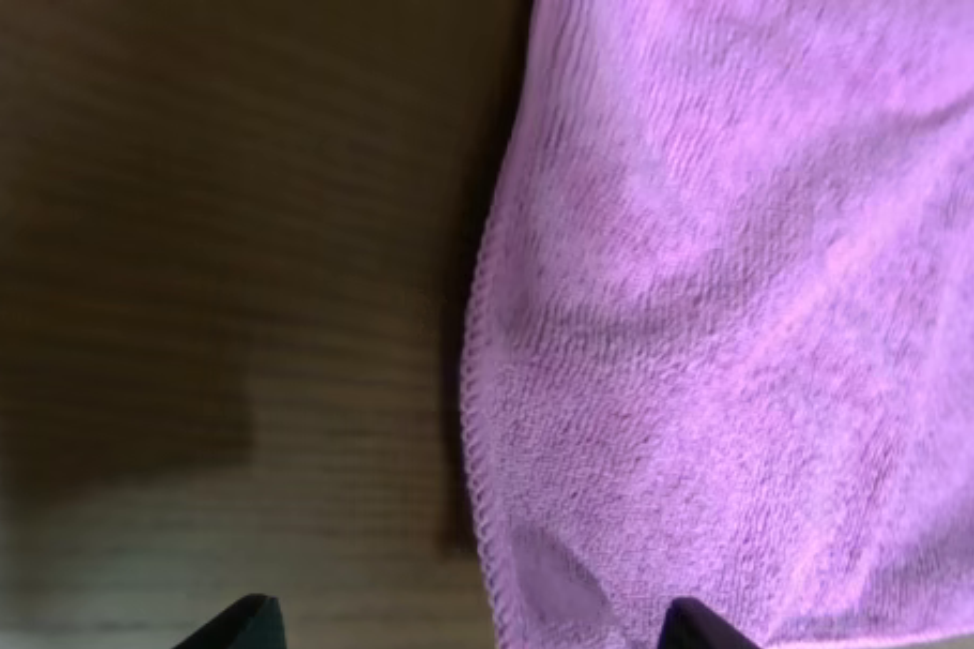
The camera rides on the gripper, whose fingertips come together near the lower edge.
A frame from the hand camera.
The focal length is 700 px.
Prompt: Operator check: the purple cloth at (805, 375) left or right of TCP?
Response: Pretty sure it's right.

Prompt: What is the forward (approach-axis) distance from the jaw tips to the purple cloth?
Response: Around 10.0 centimeters forward.

